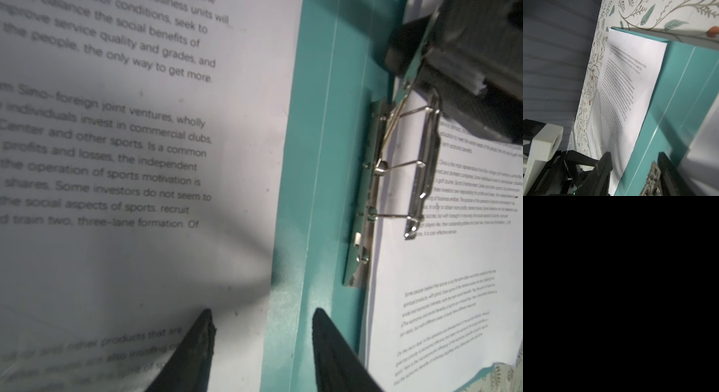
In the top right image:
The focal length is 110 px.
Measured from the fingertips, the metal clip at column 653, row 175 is two centimetres away.
